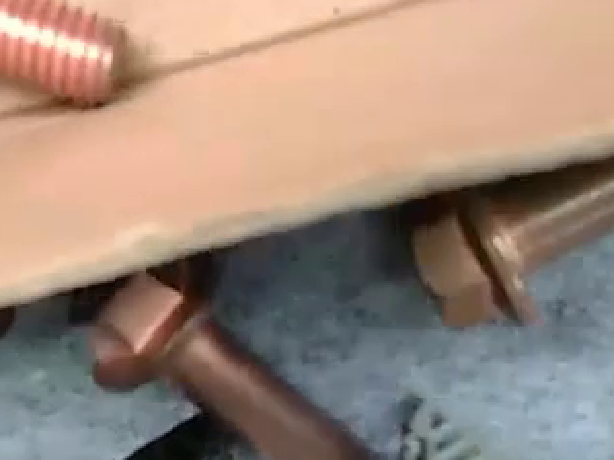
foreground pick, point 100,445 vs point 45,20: point 45,20
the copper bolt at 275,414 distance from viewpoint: 111 mm
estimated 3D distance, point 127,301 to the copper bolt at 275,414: 24 mm
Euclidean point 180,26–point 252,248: 27 mm
